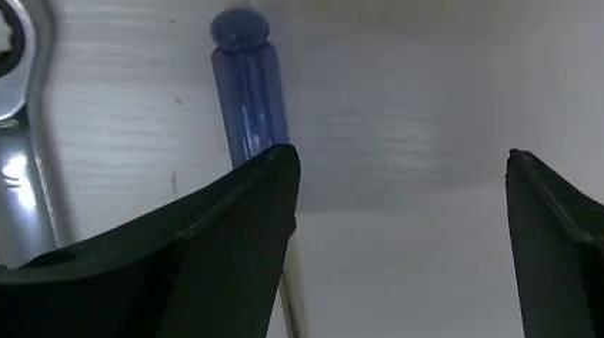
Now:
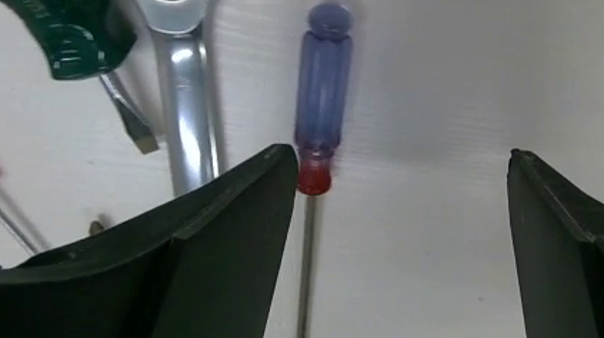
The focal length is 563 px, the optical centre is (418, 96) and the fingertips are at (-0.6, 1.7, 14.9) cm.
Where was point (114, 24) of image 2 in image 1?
out of view
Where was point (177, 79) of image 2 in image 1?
[4, 178]
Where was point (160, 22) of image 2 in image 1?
out of view
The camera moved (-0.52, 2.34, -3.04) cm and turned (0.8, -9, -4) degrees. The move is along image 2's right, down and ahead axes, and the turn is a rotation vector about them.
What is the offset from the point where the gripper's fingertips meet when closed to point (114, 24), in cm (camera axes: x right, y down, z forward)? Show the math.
Same point in image 1: out of view, so can't triangulate
Depth by eye ≈ 17.9 cm
Right of the camera = (x - centre x) · depth / focal length = (114 - 418) · 17.9 / 563 = -9.7 cm
Down from the camera = (y - centre y) · depth / focal length = (24 - 96) · 17.9 / 563 = -2.3 cm
Offset = (right, down, depth) - fingertips = (-9.7, -2.3, 17.9) - (-0.6, 1.7, 14.9) = (-9.1, -4.0, 3.0) cm
Is that point where the fingertips would close? no
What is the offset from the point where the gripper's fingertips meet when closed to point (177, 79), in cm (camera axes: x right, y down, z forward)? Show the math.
Same point in image 1: (4, 178)
Lens distortion: small
Without the rotation = (4, 178) rotated by (-0.8, 9, 4) degrees = (122, 154)
Parallax in y = 154 - 79 = 75 px
Pixels from centre = 154 - 96 = 58 px
Depth = (focal length · move down - pixels from centre · move ahead) / parallax = (563 · 2.34 - 58 · (-3.04)) / 75 = (1317.42 - (-176.32)) / 75 = 1493.74 / 75 = 19.9 cm
Right of the camera = (x - centre x) · depth / focal length = (177 - 418) · 19.9 / 563 = -8.5 cm
Down from the camera = (y - centre y) · depth / focal length = (79 - 96) · 19.9 / 563 = -0.6 cm
Offset = (right, down, depth) - fingertips = (-8.5, -0.6, 19.9) - (-0.6, 1.7, 14.9) = (-7.9, -2.3, 5.0) cm
Is that point where the fingertips would close? no
